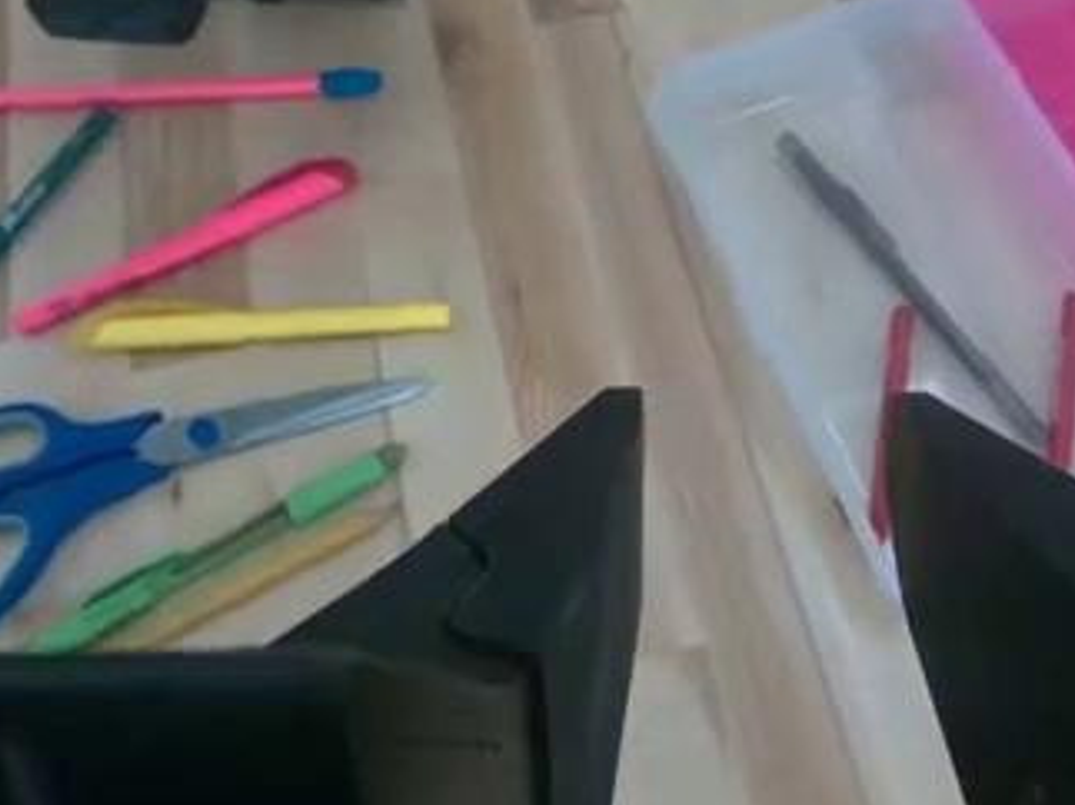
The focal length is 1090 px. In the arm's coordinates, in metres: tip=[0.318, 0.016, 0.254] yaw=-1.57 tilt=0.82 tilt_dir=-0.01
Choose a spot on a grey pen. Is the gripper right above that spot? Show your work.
Grey pen: at (843, 204)
Spot straight below the gripper: (692, 680)
Error right in the picture ~ 0.061 m
Error up in the picture ~ 0.173 m
Picture right, in the arm's axes = (cos(yaw), sin(yaw)) = (cos(-1.57), sin(-1.57)) = (0.001, -1.000)
Picture up, in the arm's axes = (-sin(yaw), cos(yaw)) = (1.000, 0.001)
Move = error right * picture right + error up * picture up = 0.061 * (0.001, -1.000) + 0.173 * (1.000, 0.001) = (0.173, -0.061) m
New position = tip + move = (0.318, 0.016) + (0.173, -0.061) = (0.491, -0.045) m
Length of the move = sqrt(0.173**2 + (-0.061)**2) = 0.183 m
Lined up (within 0.02 m)? 0.183 >= 0.02, so no
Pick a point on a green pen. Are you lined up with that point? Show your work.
Green pen: at (354, 477)
Spot straight below the gripper: (692, 680)
Error right in the picture ~ -0.117 m
Error up in the picture ~ 0.065 m
Picture right, in the arm's axes = (cos(yaw), sin(yaw)) = (cos(-1.57), sin(-1.57)) = (0.001, -1.000)
Picture up, in the arm's axes = (-sin(yaw), cos(yaw)) = (1.000, 0.001)
Move = error right * picture right + error up * picture up = -0.117 * (0.001, -1.000) + 0.065 * (1.000, 0.001) = (0.065, 0.117) m
New position = tip + move = (0.318, 0.016) + (0.065, 0.117) = (0.383, 0.133) m
Length of the move = sqrt(0.065**2 + 0.117**2) = 0.134 m
Lined up (within 0.02 m)? 0.134 >= 0.02, so no
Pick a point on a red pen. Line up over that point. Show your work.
Red pen: at (311, 184)
Spot straight below the gripper: (692, 680)
Error right in the picture ~ -0.147 m
Error up in the picture ~ 0.179 m
Picture right, in the arm's axes = (cos(yaw), sin(yaw)) = (cos(-1.57), sin(-1.57)) = (0.001, -1.000)
Picture up, in the arm's axes = (-sin(yaw), cos(yaw)) = (1.000, 0.001)
Move = error right * picture right + error up * picture up = -0.147 * (0.001, -1.000) + 0.179 * (1.000, 0.001) = (0.179, 0.147) m
New position = tip + move = (0.318, 0.016) + (0.179, 0.147) = (0.497, 0.163) m
Length of the move = sqrt(0.179**2 + 0.147**2) = 0.232 m
Lined up before moving (within 0.02 m)? 0.232 >= 0.02, so no
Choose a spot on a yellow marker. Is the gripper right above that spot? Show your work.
Yellow marker: at (171, 324)
Spot straight below the gripper: (692, 680)
Error right in the picture ~ -0.191 m
Error up in the picture ~ 0.121 m
Picture right, in the arm's axes = (cos(yaw), sin(yaw)) = (cos(-1.57), sin(-1.57)) = (0.001, -1.000)
Picture up, in the arm's axes = (-sin(yaw), cos(yaw)) = (1.000, 0.001)
Move = error right * picture right + error up * picture up = -0.191 * (0.001, -1.000) + 0.121 * (1.000, 0.001) = (0.121, 0.191) m
New position = tip + move = (0.318, 0.016) + (0.121, 0.191) = (0.439, 0.207) m
Length of the move = sqrt(0.121**2 + 0.191**2) = 0.226 m
Lined up (within 0.02 m)? 0.226 >= 0.02, so no
